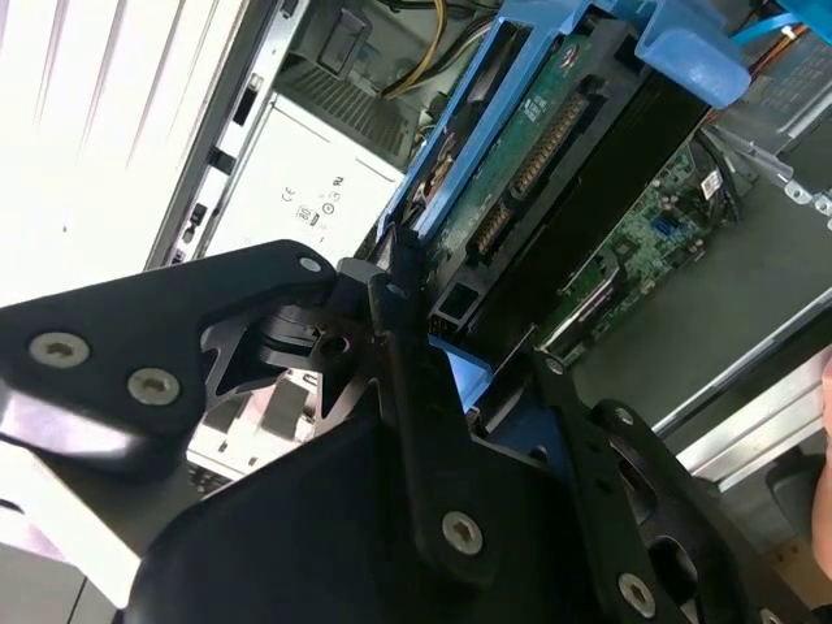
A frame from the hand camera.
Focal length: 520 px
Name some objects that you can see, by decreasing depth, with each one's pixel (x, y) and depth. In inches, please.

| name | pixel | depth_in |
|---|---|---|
| green circuit board | [654, 238] | 17.1 |
| green circuit board | [546, 95] | 4.4 |

